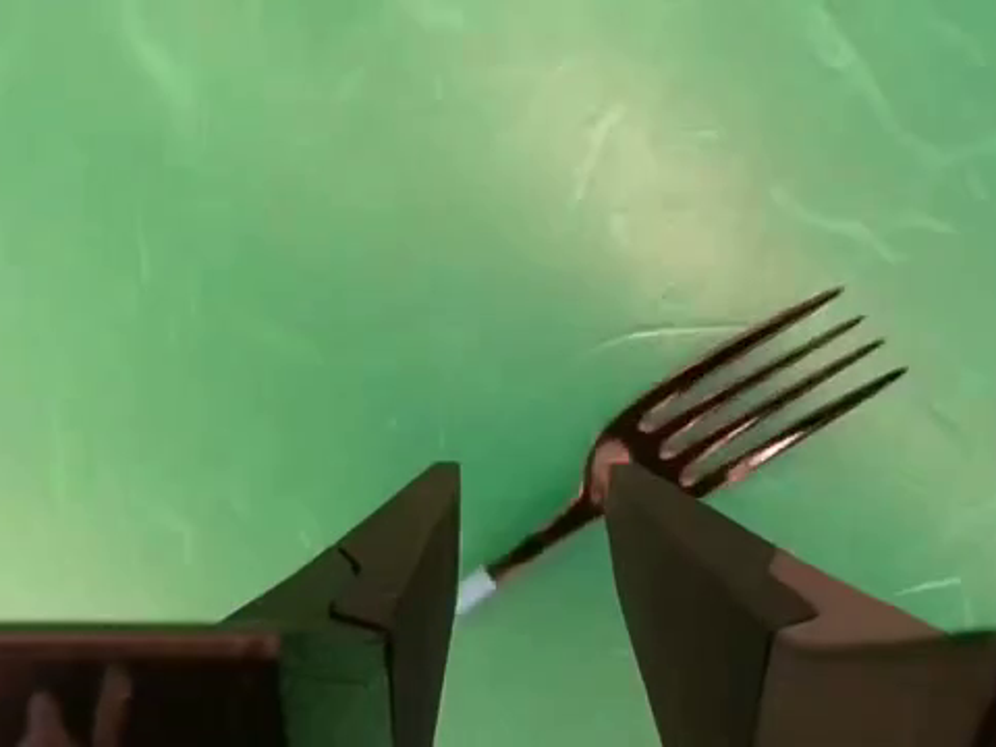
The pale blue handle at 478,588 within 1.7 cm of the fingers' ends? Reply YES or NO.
NO
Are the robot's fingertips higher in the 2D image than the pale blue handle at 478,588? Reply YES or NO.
YES
